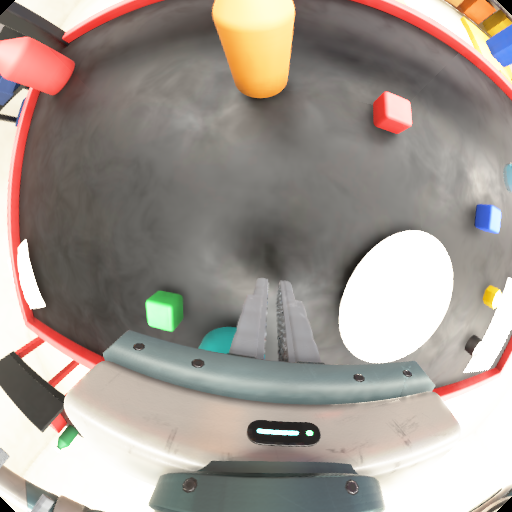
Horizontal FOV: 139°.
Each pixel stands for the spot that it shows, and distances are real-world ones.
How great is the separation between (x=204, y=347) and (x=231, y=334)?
35 mm

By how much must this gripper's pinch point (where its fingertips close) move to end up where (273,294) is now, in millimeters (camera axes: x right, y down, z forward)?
(3, 9, 29)

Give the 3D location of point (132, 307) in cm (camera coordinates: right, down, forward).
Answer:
(-17.1, 7.1, 25.4)

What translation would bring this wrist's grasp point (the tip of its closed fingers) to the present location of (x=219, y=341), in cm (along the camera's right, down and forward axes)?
(-5.6, 5.9, 1.2)

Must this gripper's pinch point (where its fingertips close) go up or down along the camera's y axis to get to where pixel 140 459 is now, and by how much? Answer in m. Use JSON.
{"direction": "down", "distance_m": 0.016}

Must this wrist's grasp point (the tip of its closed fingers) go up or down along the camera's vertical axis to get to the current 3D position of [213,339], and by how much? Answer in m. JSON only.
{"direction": "down", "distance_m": 0.060}

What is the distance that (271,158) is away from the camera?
0.666ft

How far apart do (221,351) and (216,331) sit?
0.147 feet

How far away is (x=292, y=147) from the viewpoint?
199 mm

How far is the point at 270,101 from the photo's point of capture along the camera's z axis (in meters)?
0.188

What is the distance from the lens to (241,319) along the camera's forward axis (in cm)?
12.0

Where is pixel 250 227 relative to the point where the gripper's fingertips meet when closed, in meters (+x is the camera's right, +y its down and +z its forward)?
(-0.022, -0.064, 0.015)

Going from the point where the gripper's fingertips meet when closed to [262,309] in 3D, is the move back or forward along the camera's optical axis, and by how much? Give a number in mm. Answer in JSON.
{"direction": "back", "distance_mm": 67}

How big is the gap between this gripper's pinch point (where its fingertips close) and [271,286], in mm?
27

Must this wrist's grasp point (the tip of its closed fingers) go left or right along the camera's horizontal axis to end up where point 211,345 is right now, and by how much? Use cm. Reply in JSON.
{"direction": "left", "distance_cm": 6.4}

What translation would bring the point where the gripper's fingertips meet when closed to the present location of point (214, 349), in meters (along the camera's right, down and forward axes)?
(-0.059, 0.063, -0.003)

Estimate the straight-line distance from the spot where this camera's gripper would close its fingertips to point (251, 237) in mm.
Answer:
60

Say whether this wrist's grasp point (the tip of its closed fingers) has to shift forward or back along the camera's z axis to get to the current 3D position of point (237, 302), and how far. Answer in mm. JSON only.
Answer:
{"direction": "forward", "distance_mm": 34}

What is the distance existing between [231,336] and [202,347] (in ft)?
0.116

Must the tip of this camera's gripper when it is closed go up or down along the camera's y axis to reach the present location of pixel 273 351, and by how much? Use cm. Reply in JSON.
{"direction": "down", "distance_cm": 8.7}
